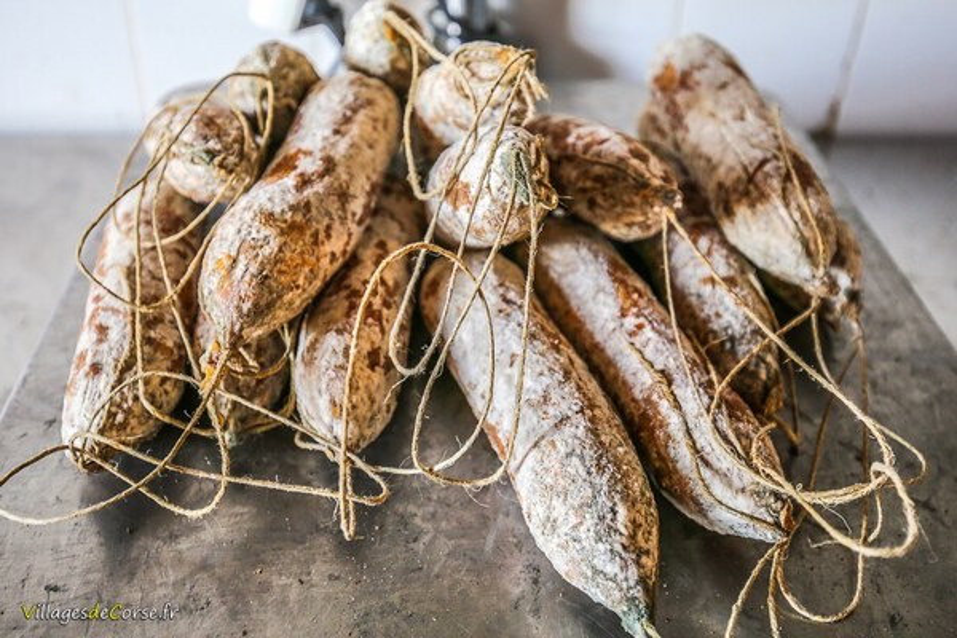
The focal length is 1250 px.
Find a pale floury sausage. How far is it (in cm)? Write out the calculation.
Position in the image: (657, 386)
Edges: (546, 227), (769, 539)
Span in pixels = √((769 − 546)² + (539 − 227)²) = 384 px
True span ≈ 17.5 cm
Depth = focal length × true span ÷ span in pixels = 1250 × 17.5 ÷ 384 = 57.0 cm
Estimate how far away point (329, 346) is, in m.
0.572
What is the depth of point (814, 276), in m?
0.605
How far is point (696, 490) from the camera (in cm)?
53.8
